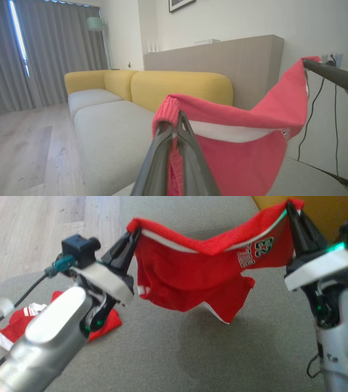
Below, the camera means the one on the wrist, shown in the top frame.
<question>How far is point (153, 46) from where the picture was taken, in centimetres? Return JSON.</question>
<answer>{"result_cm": 178.5}</answer>
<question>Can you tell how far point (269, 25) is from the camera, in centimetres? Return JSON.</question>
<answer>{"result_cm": 91.1}</answer>
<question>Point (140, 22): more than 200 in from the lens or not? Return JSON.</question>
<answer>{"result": false}</answer>
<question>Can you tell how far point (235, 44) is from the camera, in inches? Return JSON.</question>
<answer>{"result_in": 34.1}</answer>
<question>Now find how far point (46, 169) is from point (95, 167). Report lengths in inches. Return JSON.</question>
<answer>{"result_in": 31.4}</answer>
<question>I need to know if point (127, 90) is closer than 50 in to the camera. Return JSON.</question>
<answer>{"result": false}</answer>
